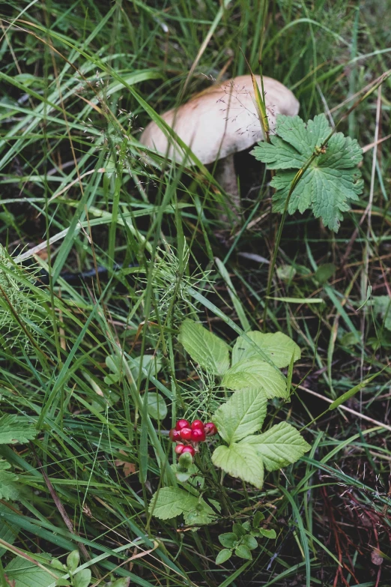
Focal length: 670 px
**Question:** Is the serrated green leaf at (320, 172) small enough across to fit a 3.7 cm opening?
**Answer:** no

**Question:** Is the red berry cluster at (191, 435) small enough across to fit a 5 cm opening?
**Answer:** yes

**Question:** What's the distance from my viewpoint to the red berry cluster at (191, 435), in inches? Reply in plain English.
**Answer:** The estimated depth of the red berry cluster at (191, 435) from the camera is 14.7 in.

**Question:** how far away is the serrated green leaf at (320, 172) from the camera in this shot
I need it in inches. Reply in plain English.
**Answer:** The serrated green leaf at (320, 172) appears at a camera distance of 18.7 in.

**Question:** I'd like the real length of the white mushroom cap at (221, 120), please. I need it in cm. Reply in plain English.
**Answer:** The overall length of the white mushroom cap at (221, 120) works out to 12.0 cm.

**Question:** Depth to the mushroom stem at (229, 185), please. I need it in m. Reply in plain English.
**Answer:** The mushroom stem at (229, 185) lies at roughly 0.595 m from the camera.

